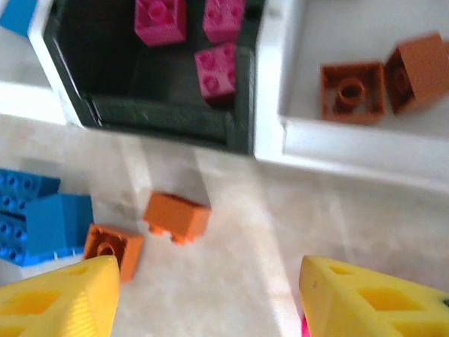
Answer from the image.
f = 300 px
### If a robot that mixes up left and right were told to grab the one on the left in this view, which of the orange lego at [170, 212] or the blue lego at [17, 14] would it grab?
the orange lego

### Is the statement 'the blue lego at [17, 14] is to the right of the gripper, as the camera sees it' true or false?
false

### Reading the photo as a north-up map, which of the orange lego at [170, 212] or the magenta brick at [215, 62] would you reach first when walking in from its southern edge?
the orange lego

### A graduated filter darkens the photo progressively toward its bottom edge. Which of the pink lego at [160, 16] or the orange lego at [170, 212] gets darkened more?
the orange lego

